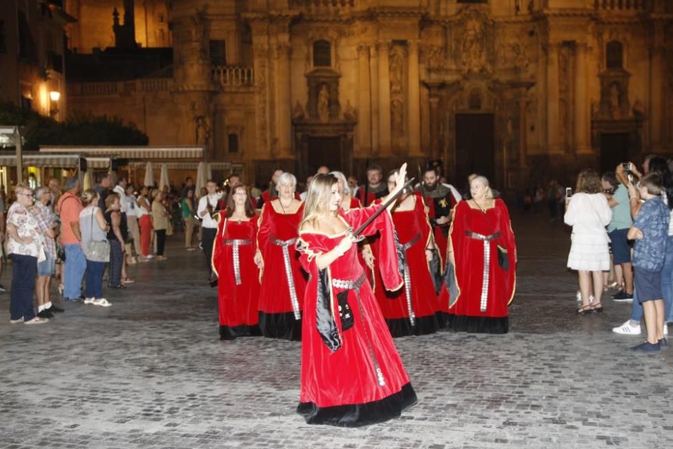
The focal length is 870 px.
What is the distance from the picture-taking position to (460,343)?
10.5 m

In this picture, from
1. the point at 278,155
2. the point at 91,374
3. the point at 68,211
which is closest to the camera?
the point at 91,374

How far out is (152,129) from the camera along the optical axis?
143ft

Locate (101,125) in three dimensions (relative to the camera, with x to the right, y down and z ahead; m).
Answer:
(-9.33, -3.94, 34.62)

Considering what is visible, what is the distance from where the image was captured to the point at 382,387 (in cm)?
714

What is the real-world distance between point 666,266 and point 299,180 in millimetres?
32233

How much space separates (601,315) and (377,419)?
6.19 m

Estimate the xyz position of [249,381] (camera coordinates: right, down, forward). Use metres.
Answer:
(-0.88, 1.59, 8.81)

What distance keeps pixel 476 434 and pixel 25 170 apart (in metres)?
22.7

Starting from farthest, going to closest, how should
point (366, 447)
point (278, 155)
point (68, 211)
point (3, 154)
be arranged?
point (278, 155), point (3, 154), point (68, 211), point (366, 447)

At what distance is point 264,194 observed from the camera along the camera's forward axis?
11674mm

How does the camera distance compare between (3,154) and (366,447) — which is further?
(3,154)

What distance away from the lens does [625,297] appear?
13754 mm

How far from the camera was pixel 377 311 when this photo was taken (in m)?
7.32

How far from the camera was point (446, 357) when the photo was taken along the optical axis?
9.73 meters

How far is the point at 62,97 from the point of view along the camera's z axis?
45.0 metres

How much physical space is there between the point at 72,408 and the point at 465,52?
3468 centimetres

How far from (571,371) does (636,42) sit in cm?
3600

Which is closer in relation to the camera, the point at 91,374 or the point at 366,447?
the point at 366,447

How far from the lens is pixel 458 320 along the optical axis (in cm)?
1125

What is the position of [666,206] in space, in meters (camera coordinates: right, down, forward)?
(3.71, -0.20, 9.76)

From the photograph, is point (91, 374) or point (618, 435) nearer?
point (618, 435)

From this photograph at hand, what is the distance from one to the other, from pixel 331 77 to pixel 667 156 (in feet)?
53.4
